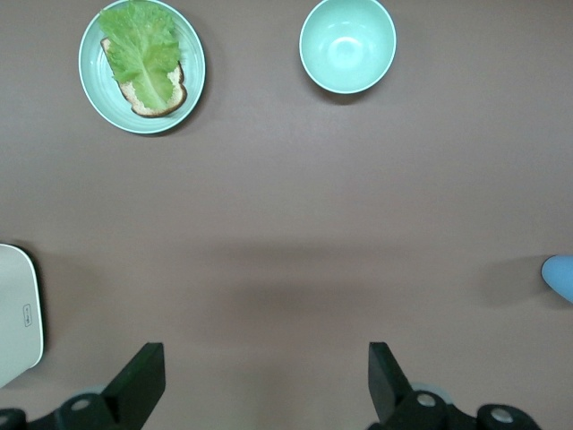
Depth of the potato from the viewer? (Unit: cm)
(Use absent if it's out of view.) absent
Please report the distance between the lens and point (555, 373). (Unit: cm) about 60.0 centimeters
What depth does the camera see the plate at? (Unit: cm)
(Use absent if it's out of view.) about 55.1 centimeters
